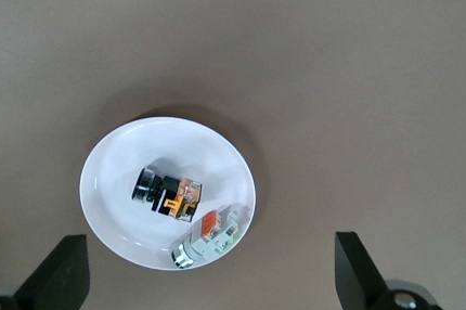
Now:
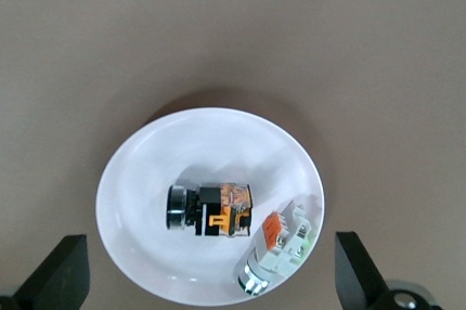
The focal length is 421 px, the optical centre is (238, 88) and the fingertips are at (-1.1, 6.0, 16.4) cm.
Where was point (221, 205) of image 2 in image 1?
[177, 193]
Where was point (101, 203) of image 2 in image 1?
[86, 168]
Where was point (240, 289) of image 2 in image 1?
[170, 261]
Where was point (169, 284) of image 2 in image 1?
[119, 242]
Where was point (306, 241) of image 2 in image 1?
[231, 238]
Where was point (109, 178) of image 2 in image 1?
[98, 150]
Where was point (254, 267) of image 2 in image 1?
[186, 246]
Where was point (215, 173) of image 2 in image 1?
[179, 168]
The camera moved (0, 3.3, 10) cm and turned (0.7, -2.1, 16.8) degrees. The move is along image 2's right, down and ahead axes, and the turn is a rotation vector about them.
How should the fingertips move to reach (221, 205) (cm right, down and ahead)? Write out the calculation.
Same point in image 1: (177, 193)
Lens distortion: small
Corrected for the turn = (177, 193) rotated by (-0.7, 2.1, -16.8) degrees = (226, 209)
Disparity in x = 226 − 221 = 5 px, too small to triangulate
Depth by eye ≈ 32.3 cm
Right of the camera = (x − centre x) × depth ÷ focal length = (221 − 238) × 32.3 ÷ 421 = -1.3 cm
Down from the camera = (y − centre y) × depth ÷ focal length = (205 − 88) × 32.3 ÷ 421 = 9.0 cm
Offset = (right, down, depth) − fingertips = (-1.3, 9.0, 32.3) − (-1.1, 6.0, 16.4) = (-0.2, 3.0, 15.9) cm
If I closed now, would that point be between the fingertips? no
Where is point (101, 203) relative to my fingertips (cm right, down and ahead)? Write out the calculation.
Same point in image 1: (86, 168)
Lens distortion: small
Corrected for the turn = (86, 168) rotated by (-0.7, 2.1, -16.8) degrees = (133, 210)
Disparity in x = 133 − 101 = 32 px
Pixels from centre = 133 − 238 = -105 px
Depth = (focal length × move right − pixels from centre × move ahead) ÷ disparity = (421 × 0 − (-105) × 10) ÷ 32 = (0 − (-1050)) ÷ 32 = 1050 ÷ 32 = 32.8 cm
Right of the camera = (x − centre x) × depth ÷ focal length = (101 − 238) × 32.8 ÷ 421 = -10.7 cm
Down from the camera = (y − centre y) × depth ÷ focal length = (203 − 88) × 32.8 ÷ 421 = 9.0 cm
Offset = (right, down, depth) − fingertips = (-10.7, 9.0, 32.8) − (-1.1, 6.0, 16.4) = (-9.6, 3.0, 16.4) cm
If I closed now, would that point be between the fingertips? no
